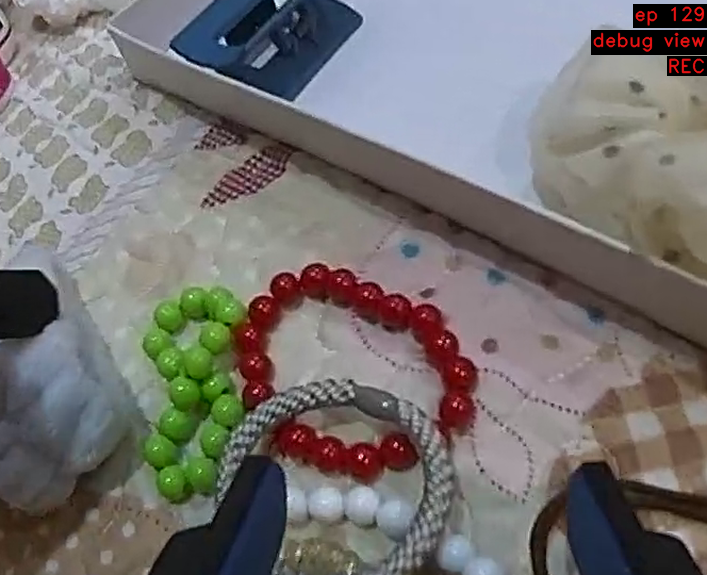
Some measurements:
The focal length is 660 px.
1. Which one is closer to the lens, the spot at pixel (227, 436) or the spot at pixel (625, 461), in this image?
The spot at pixel (625, 461) is closest.
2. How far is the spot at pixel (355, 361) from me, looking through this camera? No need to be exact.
It's roughly 7 in from the lens.
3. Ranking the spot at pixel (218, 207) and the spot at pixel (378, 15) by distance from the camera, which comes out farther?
The spot at pixel (378, 15) is more distant.
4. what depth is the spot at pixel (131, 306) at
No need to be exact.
Roughly 8 in from the viewpoint.
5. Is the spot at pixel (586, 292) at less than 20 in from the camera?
Yes
